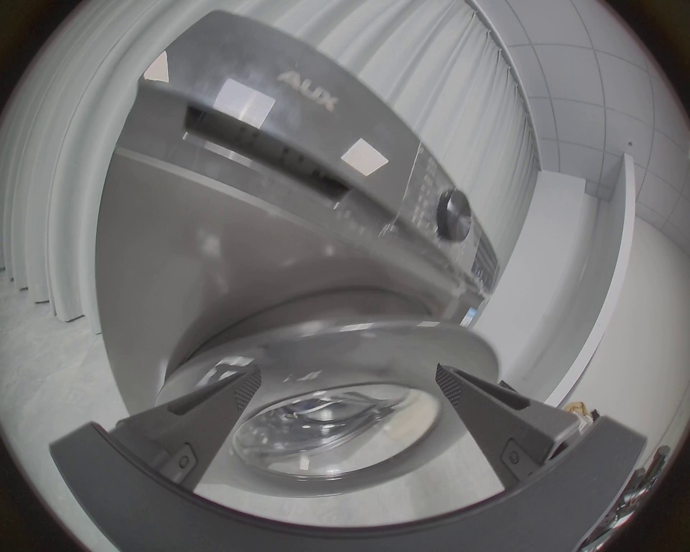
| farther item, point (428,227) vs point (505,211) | Point (505,211) |
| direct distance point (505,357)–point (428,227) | 263.7 centimetres |
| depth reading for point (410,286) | 21.0 centimetres |
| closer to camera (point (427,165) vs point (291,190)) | Point (291,190) |
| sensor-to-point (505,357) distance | 171.1 centimetres |
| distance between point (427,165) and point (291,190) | 13.3 centimetres |
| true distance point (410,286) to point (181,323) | 22.9 centimetres |
